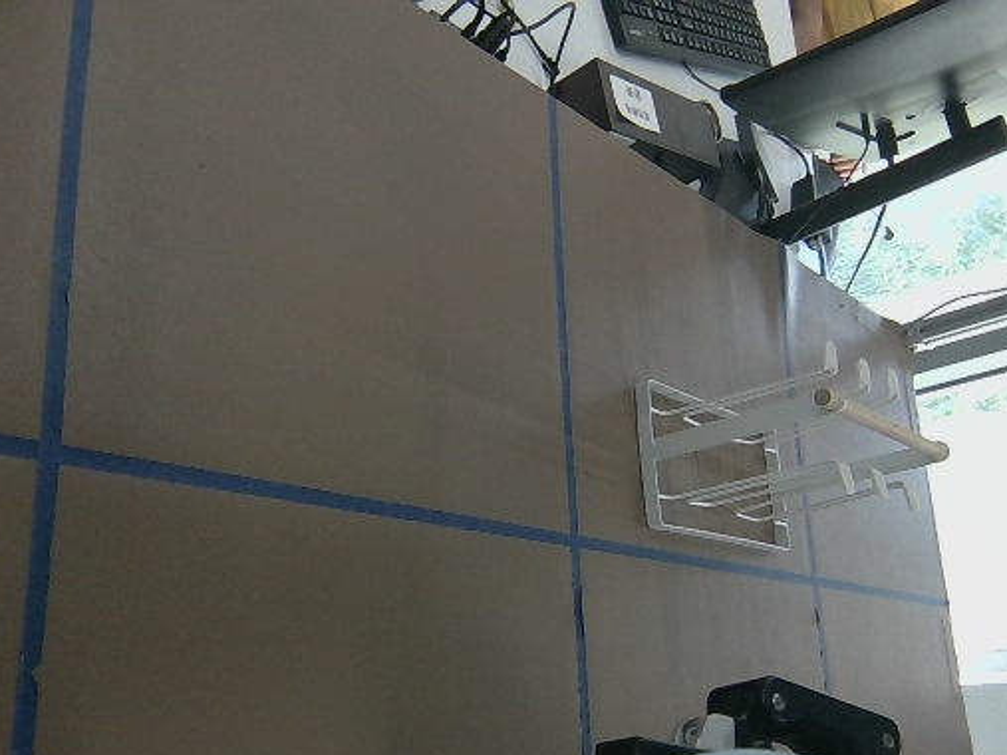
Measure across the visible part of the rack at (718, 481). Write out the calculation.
True span ≈ 21.7 cm
Edge pixels: (642, 480), (903, 426)
Span in the image = √((903 - 642)² + (480 - 426)²) = 267 px
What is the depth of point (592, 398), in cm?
76.5
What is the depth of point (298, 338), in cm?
56.0
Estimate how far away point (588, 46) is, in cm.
107.5
